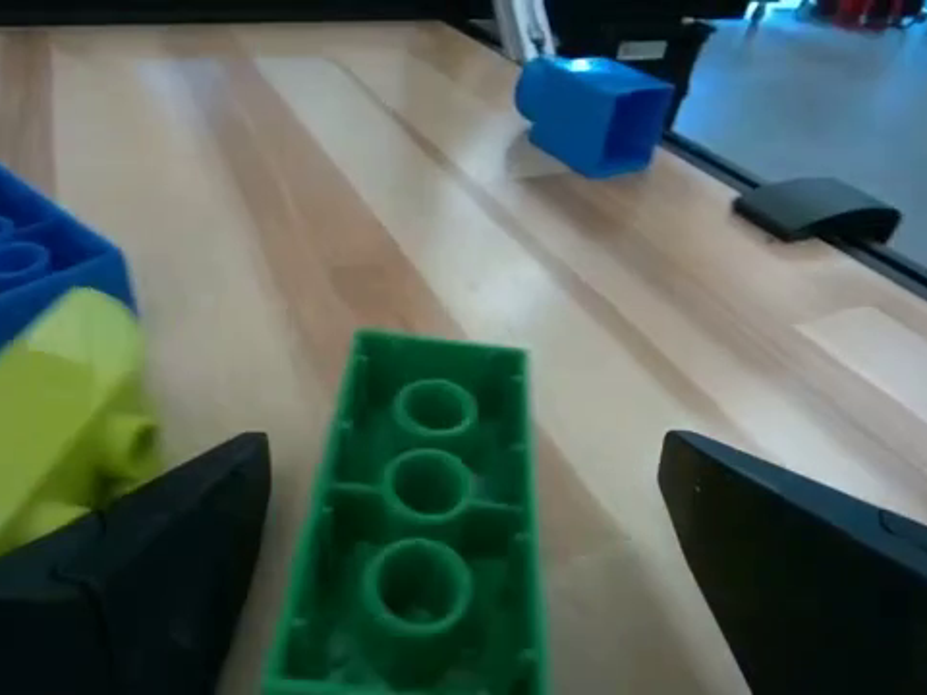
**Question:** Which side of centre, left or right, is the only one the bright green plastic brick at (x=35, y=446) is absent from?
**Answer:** right

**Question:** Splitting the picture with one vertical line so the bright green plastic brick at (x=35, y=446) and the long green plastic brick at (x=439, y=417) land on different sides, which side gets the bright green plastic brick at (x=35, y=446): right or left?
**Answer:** left

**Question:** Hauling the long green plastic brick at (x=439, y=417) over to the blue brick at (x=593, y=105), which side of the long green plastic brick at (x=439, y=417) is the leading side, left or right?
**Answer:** right

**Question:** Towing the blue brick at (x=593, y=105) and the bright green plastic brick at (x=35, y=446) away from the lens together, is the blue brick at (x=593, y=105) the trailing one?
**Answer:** no

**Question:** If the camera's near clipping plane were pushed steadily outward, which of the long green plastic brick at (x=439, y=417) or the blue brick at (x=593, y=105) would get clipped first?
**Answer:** the long green plastic brick

